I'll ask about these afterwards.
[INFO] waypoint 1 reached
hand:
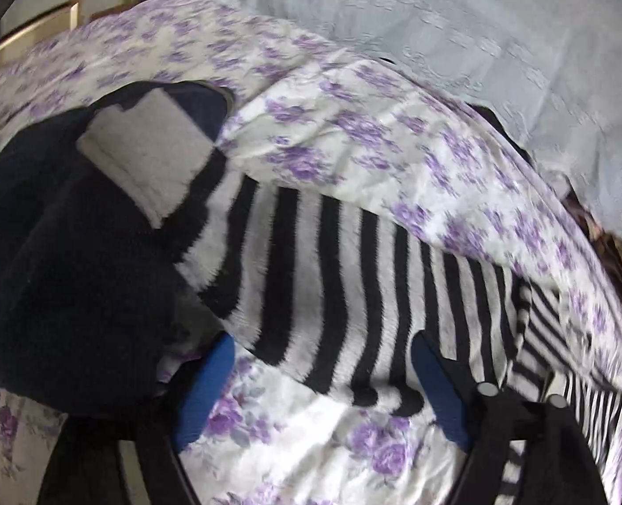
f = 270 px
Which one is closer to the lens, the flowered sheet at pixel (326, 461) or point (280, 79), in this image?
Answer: The flowered sheet at pixel (326, 461)
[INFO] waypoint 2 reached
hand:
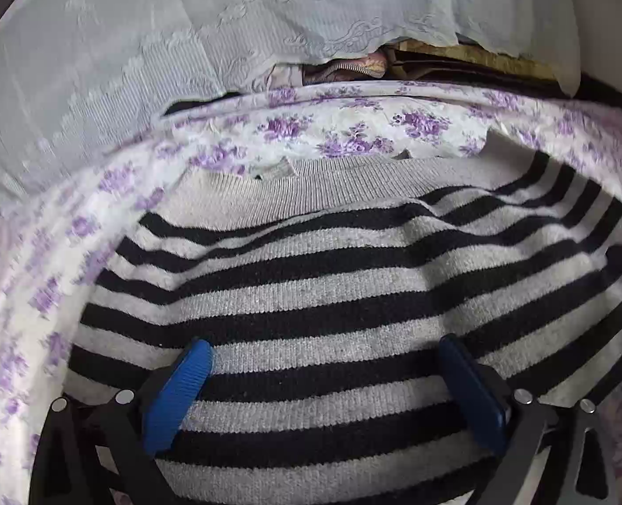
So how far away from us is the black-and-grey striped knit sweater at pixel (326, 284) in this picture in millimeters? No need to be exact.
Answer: About 122 mm
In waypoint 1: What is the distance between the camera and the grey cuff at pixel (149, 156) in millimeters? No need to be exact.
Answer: About 94 mm
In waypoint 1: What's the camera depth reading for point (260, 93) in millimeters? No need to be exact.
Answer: About 242 mm
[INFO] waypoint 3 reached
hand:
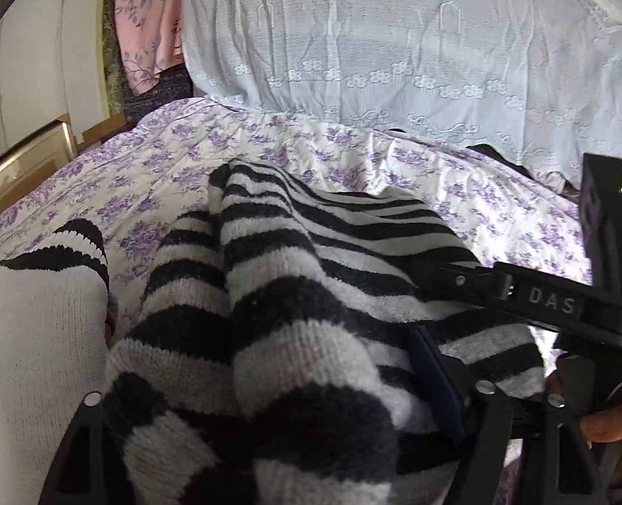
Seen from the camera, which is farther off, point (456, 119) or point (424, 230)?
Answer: Point (456, 119)
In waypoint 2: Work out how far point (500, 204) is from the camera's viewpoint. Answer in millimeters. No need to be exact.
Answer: About 147 mm
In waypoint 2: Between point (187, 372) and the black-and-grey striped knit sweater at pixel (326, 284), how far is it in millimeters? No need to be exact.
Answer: About 71 mm
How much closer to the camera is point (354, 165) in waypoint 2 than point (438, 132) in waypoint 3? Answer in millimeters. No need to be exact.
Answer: 335 mm
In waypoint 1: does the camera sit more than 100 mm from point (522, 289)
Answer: Yep
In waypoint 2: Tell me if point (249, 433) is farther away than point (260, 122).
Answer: Nope
